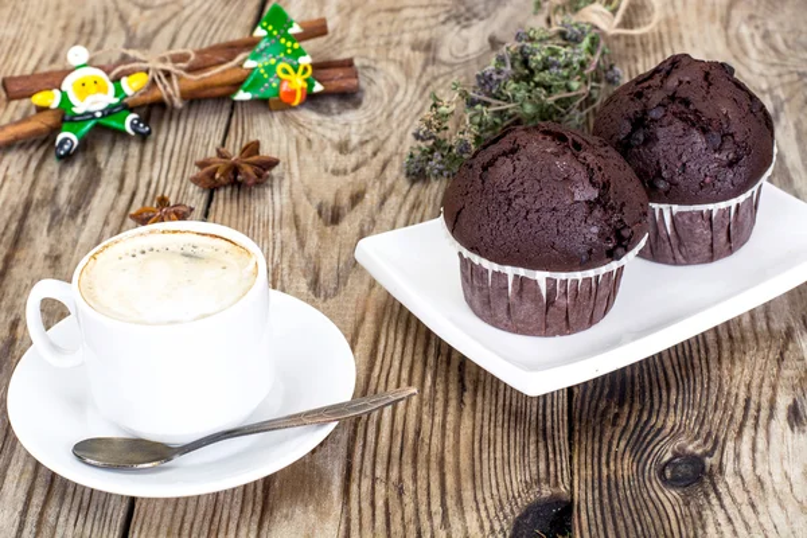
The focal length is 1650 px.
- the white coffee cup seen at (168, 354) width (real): 7.3 cm
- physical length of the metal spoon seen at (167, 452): 11.5 cm
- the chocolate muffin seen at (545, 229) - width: 7.9 cm
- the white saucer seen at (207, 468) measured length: 11.7 cm
